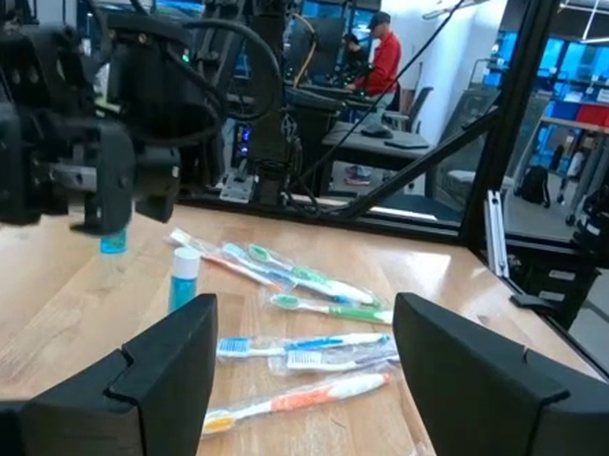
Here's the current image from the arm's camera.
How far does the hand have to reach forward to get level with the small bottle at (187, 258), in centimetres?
Around 23.8cm forward.
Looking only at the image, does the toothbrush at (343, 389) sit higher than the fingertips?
No.
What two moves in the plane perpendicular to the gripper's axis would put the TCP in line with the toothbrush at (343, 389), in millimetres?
Shift 55mm to the right and 191mm down.
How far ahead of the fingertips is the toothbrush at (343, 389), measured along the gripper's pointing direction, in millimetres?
Roughly 200mm ahead of the tips.
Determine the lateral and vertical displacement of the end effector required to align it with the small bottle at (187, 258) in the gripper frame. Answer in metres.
You'd move 0.073m to the left and 0.090m down.
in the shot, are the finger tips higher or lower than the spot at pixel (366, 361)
In the shot, the finger tips appear higher than the spot at pixel (366, 361).
